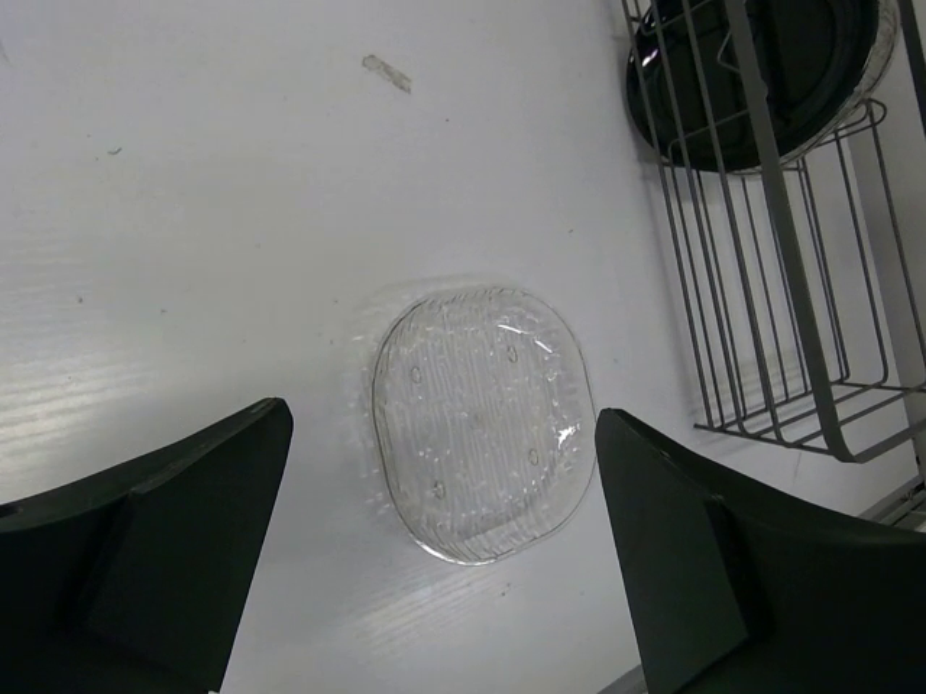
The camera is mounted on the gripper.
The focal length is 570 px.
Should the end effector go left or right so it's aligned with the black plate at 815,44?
right
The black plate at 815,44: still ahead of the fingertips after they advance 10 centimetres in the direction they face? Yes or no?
yes
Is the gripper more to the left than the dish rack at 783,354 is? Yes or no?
yes
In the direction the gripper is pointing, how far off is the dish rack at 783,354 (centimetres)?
23
